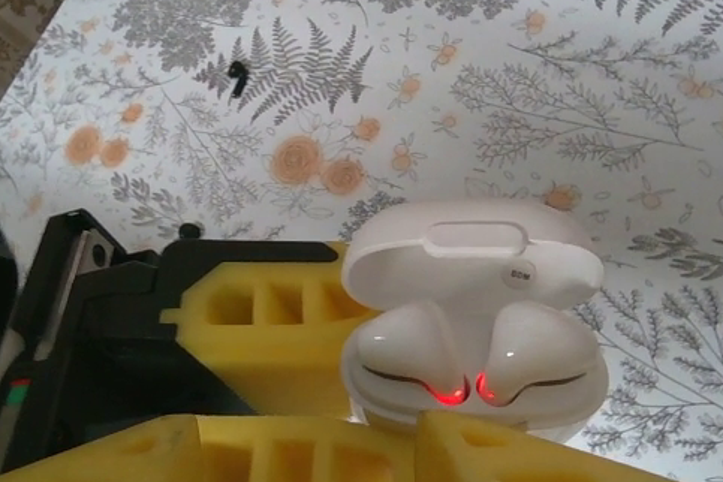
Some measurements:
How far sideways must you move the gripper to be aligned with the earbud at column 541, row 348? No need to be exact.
Maybe 37 millimeters to the right.
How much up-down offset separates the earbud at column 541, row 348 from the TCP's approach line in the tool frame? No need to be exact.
Moving 13 millimeters up aligns it.
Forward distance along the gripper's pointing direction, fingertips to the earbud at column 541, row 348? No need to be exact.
The earbud at column 541, row 348 is 6 millimeters ahead.
